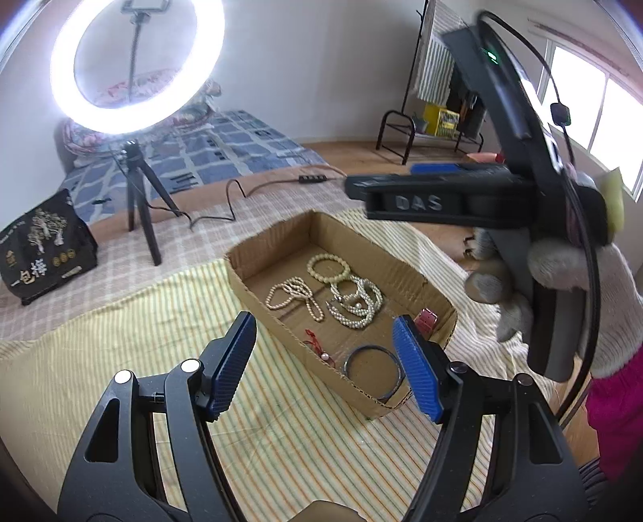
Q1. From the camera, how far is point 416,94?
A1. 149.9 cm

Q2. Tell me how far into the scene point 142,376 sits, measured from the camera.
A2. 20.4 cm

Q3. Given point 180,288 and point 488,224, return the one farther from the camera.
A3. Point 180,288

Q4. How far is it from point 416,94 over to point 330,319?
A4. 189.8 cm

